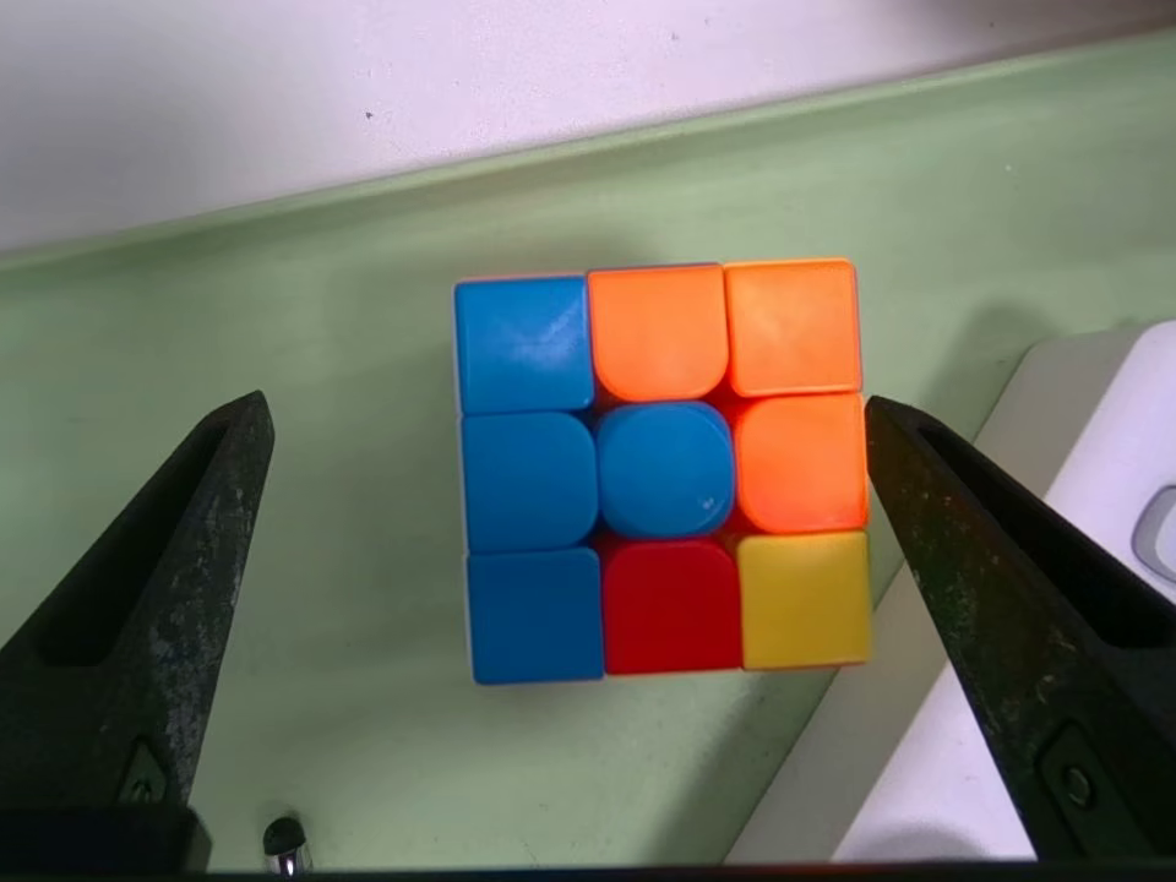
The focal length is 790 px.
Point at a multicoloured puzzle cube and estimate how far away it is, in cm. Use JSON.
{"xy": [663, 467], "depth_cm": 10.8}
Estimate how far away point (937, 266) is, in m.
0.169
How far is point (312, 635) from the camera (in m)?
0.165
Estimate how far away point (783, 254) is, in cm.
16.8
